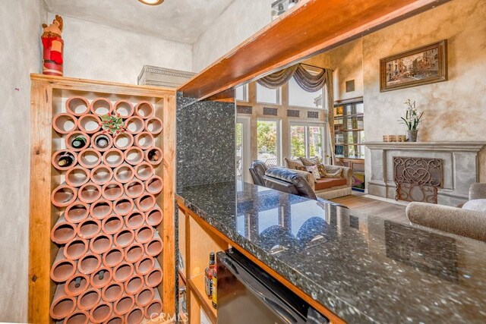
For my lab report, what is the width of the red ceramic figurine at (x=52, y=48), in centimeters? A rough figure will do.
about 12 cm
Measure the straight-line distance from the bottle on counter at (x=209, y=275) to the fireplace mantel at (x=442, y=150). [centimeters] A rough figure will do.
about 445 cm
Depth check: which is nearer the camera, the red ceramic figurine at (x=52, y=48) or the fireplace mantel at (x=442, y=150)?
the red ceramic figurine
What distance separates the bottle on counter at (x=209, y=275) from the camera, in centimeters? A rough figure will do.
about 144 cm
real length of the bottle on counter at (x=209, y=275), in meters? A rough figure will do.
about 0.24 m
